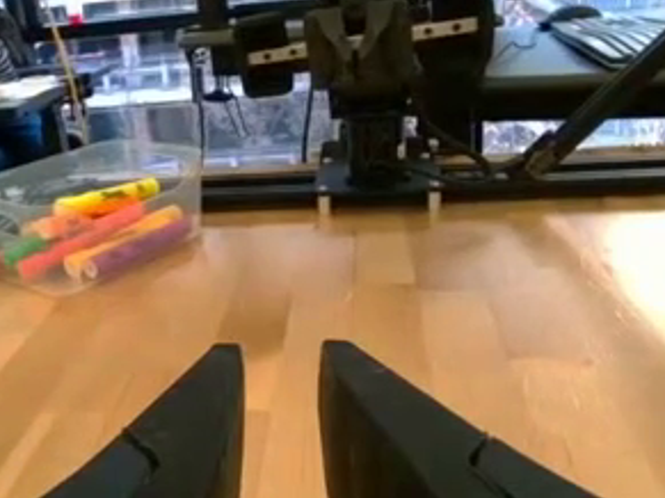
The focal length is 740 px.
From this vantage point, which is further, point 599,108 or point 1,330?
point 599,108

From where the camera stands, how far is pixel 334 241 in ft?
2.254

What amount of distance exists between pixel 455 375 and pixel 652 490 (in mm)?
127

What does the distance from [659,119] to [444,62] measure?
0.474m

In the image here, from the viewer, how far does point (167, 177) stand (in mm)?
694

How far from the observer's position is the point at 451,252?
65.2 centimetres

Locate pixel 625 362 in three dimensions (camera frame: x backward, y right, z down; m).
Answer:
(-0.473, 0.171, 0.068)

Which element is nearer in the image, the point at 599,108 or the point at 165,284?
the point at 165,284

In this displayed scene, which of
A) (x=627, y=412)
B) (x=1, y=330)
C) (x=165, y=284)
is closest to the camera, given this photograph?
(x=627, y=412)

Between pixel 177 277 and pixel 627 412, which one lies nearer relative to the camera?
pixel 627 412

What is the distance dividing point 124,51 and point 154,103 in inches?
10.32

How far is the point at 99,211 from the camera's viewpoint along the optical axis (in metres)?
0.640

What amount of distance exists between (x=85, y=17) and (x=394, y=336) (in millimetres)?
3017

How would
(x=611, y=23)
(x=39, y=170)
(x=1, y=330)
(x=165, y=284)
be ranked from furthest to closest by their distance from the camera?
(x=611, y=23)
(x=39, y=170)
(x=165, y=284)
(x=1, y=330)

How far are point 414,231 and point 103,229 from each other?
0.281 metres

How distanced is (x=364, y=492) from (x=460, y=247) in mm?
582

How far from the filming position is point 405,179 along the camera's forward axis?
0.774m

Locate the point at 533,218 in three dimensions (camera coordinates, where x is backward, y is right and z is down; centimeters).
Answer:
(-72.7, 18.3, -2.9)

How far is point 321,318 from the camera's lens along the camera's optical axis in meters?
0.540

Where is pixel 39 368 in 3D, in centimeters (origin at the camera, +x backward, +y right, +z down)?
(-48.0, -19.9, 8.2)

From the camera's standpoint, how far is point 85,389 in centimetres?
45.4

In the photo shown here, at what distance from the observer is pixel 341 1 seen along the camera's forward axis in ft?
1.856

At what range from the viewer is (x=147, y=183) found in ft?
2.181
